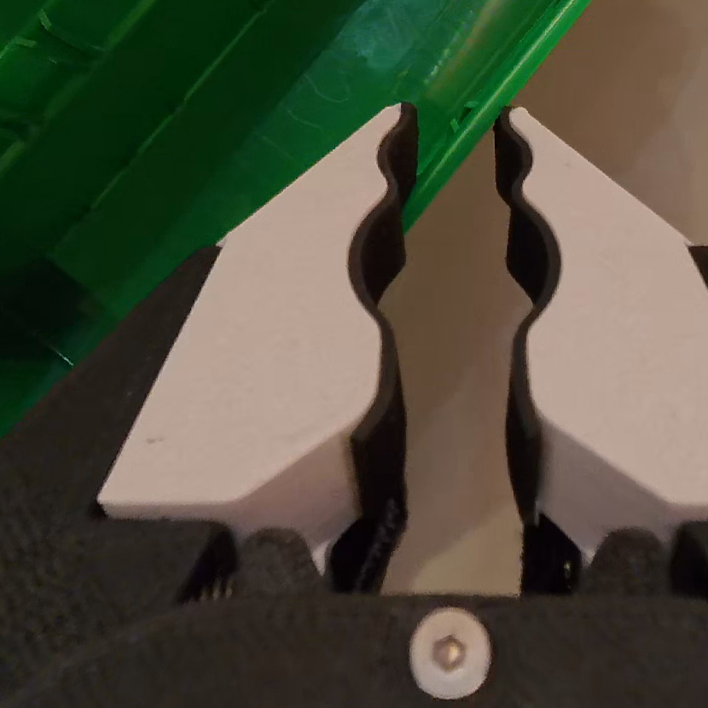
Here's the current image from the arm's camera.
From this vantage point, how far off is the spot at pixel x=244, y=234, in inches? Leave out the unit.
3.9

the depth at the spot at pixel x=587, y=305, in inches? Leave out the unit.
3.3

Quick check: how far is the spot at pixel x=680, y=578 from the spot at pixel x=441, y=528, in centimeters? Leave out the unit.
18.0

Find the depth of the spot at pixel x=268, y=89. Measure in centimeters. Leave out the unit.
22.0

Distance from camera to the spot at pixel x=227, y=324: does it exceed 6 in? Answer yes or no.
No.

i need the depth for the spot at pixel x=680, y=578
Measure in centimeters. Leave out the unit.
6.6

